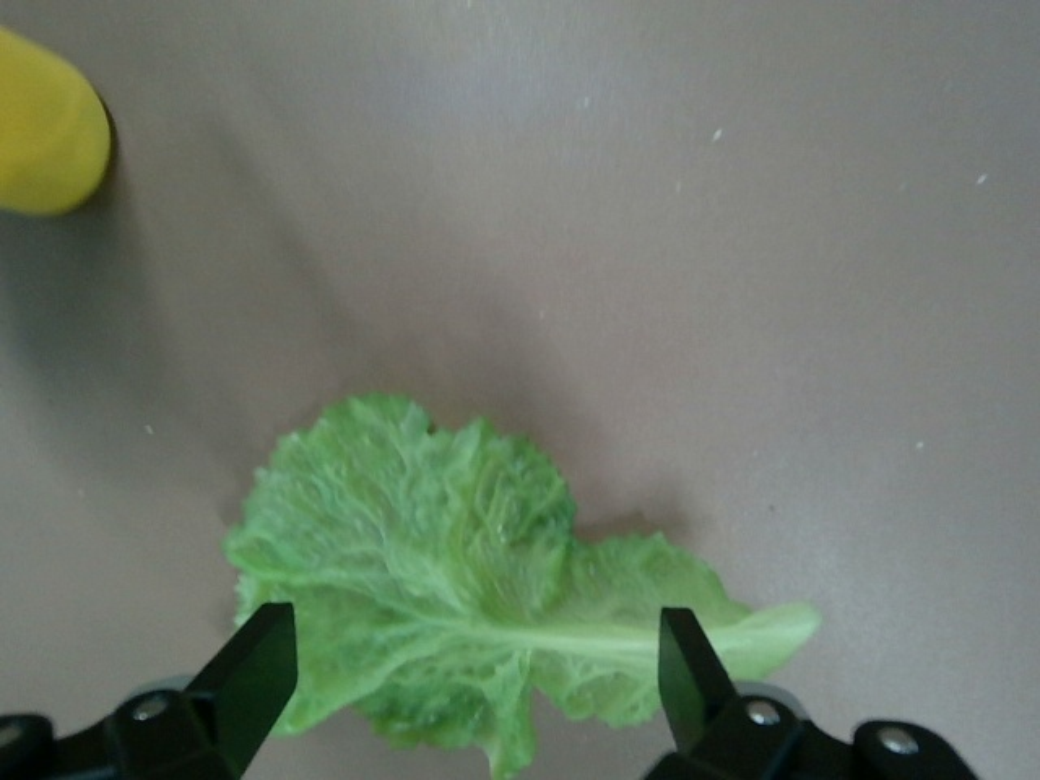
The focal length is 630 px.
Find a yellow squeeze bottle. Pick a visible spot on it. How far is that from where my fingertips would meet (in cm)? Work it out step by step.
Where the fingertips would meet: at (482, 621), depth ≈ 16.4 cm
Yellow squeeze bottle: at (56, 134), depth ≈ 16.2 cm
Forward = object depth - fingertip depth = 16.2 - 16.4 = -0.2 cm
Right of the fingertips ≈ -11.1 cm
Down from the fingertips ≈ -12.7 cm
Total distance = sqrt(forward^2 + right^2 + down^2) = sqrt((-0.2)^2 + (-11.1)^2 + (-12.7)^2) = 16.9 cm
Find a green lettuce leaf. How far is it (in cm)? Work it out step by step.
Location: (428, 559)
Opposite edges: (225, 540), (785, 660)
Apparent span = sqrt((785 - 225)^2 + (660 - 540)^2) = 573 px
True span ≈ 16.9 cm
Distance from the camera = focal length * true span / apparent span = 630 * 16.9 / 573 = 18.6 cm
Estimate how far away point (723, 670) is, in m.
0.12
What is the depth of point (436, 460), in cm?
18.8
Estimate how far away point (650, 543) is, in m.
0.20
